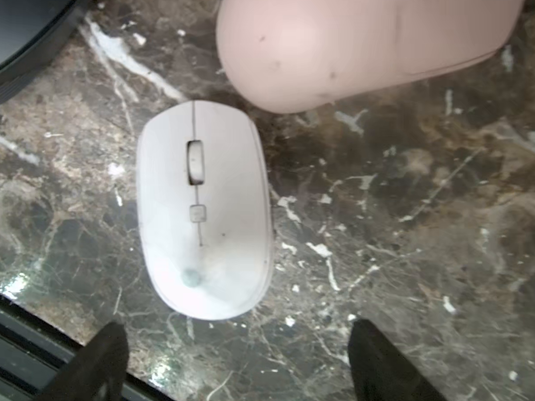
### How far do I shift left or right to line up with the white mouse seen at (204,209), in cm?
left by 1.5cm

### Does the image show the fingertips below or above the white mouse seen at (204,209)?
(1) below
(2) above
(1) below

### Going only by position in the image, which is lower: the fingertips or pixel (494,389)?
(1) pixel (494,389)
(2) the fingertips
(1) pixel (494,389)

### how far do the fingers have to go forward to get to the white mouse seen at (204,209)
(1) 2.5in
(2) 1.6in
(2) 1.6in

